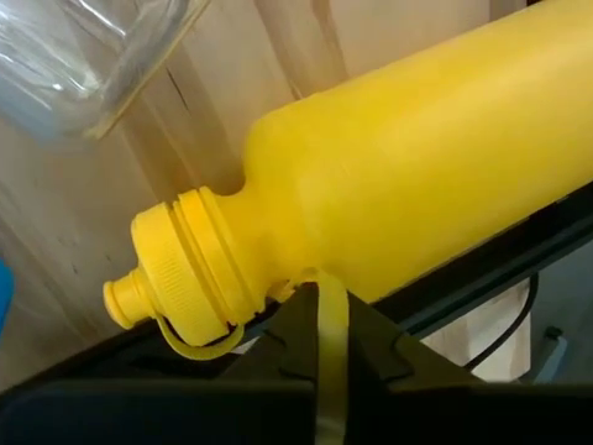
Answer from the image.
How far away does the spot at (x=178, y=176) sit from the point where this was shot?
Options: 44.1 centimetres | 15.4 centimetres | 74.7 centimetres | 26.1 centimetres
15.4 centimetres

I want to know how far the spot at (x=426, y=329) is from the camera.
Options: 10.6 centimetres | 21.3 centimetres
21.3 centimetres

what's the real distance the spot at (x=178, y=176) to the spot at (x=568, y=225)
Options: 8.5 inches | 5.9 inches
8.5 inches

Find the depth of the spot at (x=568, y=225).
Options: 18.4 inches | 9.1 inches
9.1 inches

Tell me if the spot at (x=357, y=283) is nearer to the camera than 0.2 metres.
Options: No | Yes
Yes

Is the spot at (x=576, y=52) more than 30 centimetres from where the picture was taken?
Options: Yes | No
No

